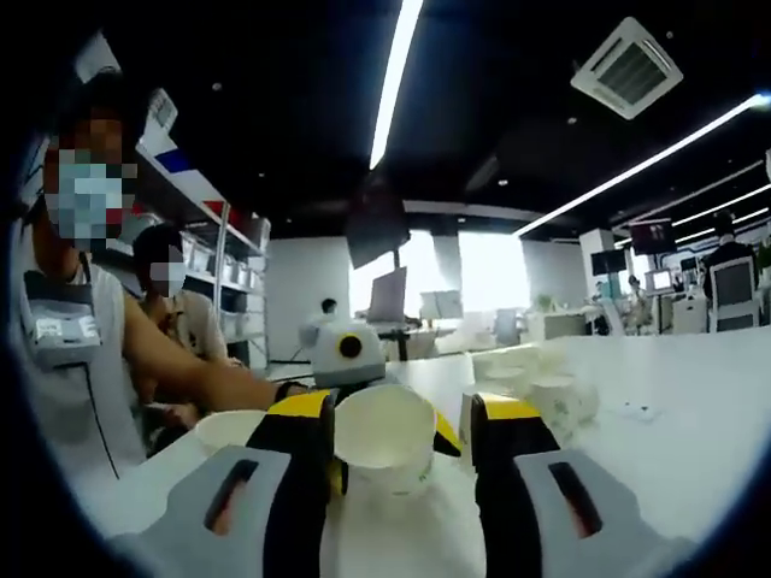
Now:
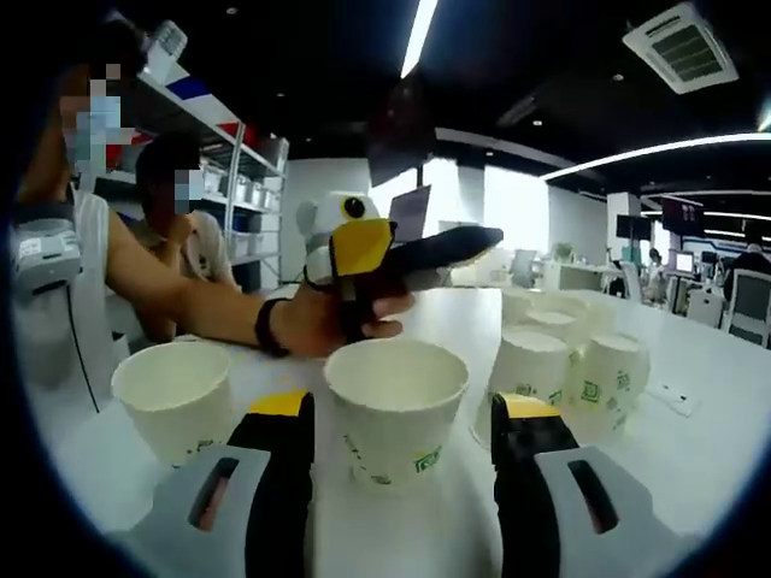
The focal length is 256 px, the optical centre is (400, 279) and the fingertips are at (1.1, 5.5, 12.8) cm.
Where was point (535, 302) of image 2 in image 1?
[497, 362]
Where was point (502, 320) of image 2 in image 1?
[474, 381]
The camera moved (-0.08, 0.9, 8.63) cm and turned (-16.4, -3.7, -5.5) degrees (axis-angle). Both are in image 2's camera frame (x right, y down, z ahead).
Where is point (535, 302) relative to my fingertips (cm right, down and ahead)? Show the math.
Match in image 1: (497, 362)
Lens distortion: too large to triangulate
Depth ≈ 28.5 cm
Right of the camera ≈ 16.7 cm
Down from the camera ≈ 2.9 cm
Offset = (right, down, depth) - fingertips = (16.7, 2.9, 28.5) - (1.1, 5.5, 12.8) = (15.6, -2.6, 15.7) cm
Between the fingers? no
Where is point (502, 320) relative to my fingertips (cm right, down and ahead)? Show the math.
Match in image 1: (474, 381)
Lens distortion: small
With the camera's turn undone = (474, 381) rotated by (16.4, 3.7, 5.5) degrees = (480, 311)
Shift in x = 480 - 502 = -22 px
Pixels from centre = 480 - 400 = 80 px
Depth = (focal length * move right - pixels from centre * move ahead) / shift = (256 * (-0.08) - 80 * 8.63) / (-22) = (-20.48 - 690.4) / (-22) = -710.88 / (-22) = 32.3 cm
Right of the camera ≈ 13.8 cm
Down from the camera ≈ 5.6 cm
Offset = (right, down, depth) - fingertips = (13.8, 5.6, 32.3) - (1.1, 5.5, 12.8) = (12.7, 0.1, 19.5) cm
Between the fingers? no
